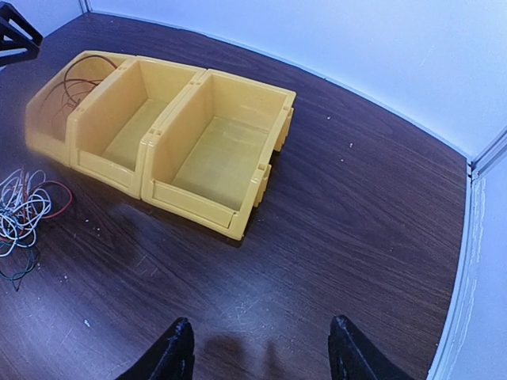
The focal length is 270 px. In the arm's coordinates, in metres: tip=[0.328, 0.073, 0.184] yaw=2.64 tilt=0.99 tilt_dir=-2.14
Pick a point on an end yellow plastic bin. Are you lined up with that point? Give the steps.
End yellow plastic bin: pixel (208, 153)
Spot straight below the gripper: (246, 338)
Error right in the picture ≈ -0.052 m
Error up in the picture ≈ 0.221 m
Picture right, in the arm's axes = (cos(yaw), sin(yaw)) = (cos(2.64), sin(2.64)) = (-0.877, 0.481)
Picture up, in the arm's axes = (-sin(yaw), cos(yaw)) = (-0.481, -0.877)
Move = error right × picture right + error up × picture up = -0.052 × (-0.877, 0.481) + 0.221 × (-0.481, -0.877) = (-0.061, -0.219) m
Goal = tip + move = (0.328, 0.073) + (-0.061, -0.219) = (0.267, -0.146) m
Distance to move = √((-0.061)² + (-0.219)²) = 0.227 m
Lined up (within 0.02 m)? 0.227 ≥ 0.02, so no
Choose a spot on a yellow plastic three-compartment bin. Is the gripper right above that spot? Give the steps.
Yellow plastic three-compartment bin: pixel (184, 138)
Spot straight below the gripper: (246, 338)
Error right in the picture ≈ -0.078 m
Error up in the picture ≈ 0.216 m
Picture right, in the arm's axes = (cos(yaw), sin(yaw)) = (cos(2.64), sin(2.64)) = (-0.877, 0.481)
Picture up, in the arm's axes = (-sin(yaw), cos(yaw)) = (-0.481, -0.877)
Move = error right × picture right + error up × picture up = -0.078 × (-0.877, 0.481) + 0.216 × (-0.481, -0.877) = (-0.035, -0.227) m
Goal = tip + move = (0.328, 0.073) + (-0.035, -0.227) = (0.293, -0.154) m
Distance to move = √((-0.035)² + (-0.227)²) = 0.230 m
Lined up (within 0.02 m)? 0.230 ≥ 0.02, so no
